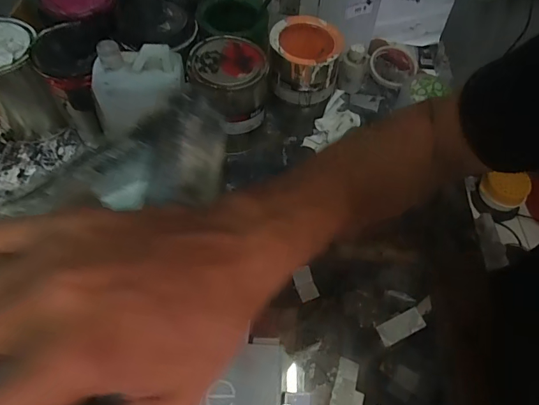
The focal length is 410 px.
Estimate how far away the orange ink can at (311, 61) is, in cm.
65.0
